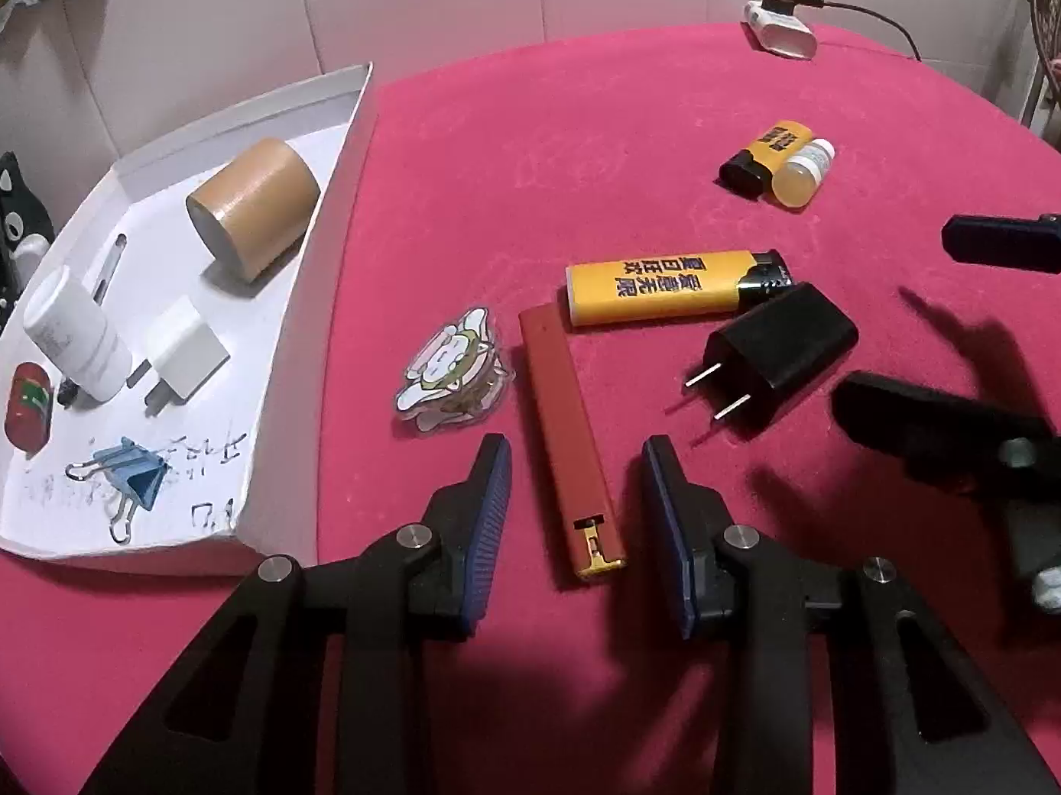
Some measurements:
Operator: Would a person facing the camera see the cartoon sticker located at (x=454, y=368) to the left of the white plug located at (x=185, y=352)?
Robot: Yes
Operator: If the image were flipped top to bottom before planning, on which side, left or right, would the small bottle located at (x=803, y=174) appear?
Robot: Right
Operator: Should I advise someone starting from the white plug located at (x=185, y=352) to search to the right in the image for the long red flat bar located at (x=569, y=434)?
Robot: Yes
Operator: With image rows numbered from the top starting at zero, is the row number of the cartoon sticker located at (x=454, y=368) larger than that of the white power strip located at (x=781, y=30)?
Robot: Yes
Operator: If the photo is rotated 180 degrees, on which side of the black plug adapter located at (x=779, y=357) does the cartoon sticker located at (x=454, y=368) appear, left or right?
Robot: Right
